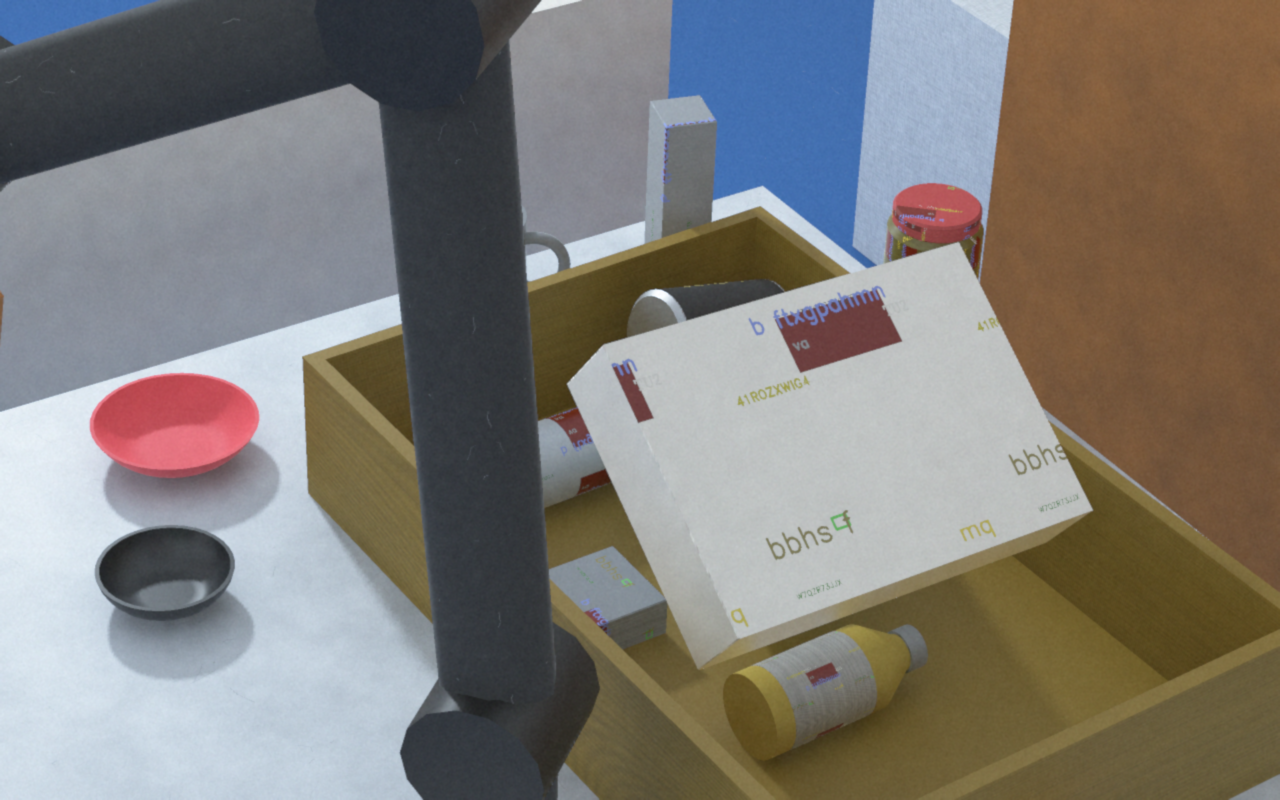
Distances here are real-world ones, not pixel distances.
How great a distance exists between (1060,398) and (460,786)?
114.8 centimetres

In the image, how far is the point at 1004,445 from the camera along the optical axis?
6.112 feet

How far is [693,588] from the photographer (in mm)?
1751

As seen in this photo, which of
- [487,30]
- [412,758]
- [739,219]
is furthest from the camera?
[739,219]

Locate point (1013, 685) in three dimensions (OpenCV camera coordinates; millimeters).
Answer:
(251, 192, 1904)

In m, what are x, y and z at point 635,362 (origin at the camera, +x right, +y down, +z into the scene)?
(-0.003, -0.023, 1.773)

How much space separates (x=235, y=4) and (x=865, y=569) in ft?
1.954

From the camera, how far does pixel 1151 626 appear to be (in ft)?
6.269

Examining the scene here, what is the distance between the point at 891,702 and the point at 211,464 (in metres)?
0.525

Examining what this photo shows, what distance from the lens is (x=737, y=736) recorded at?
1.846 meters

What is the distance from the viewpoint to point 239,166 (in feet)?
7.705

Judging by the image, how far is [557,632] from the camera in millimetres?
1645

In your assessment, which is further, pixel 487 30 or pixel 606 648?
pixel 606 648

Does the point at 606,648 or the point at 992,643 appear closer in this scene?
the point at 606,648

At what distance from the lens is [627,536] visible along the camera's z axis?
2026 mm

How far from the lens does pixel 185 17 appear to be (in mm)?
1408

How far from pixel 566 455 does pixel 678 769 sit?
37.7cm
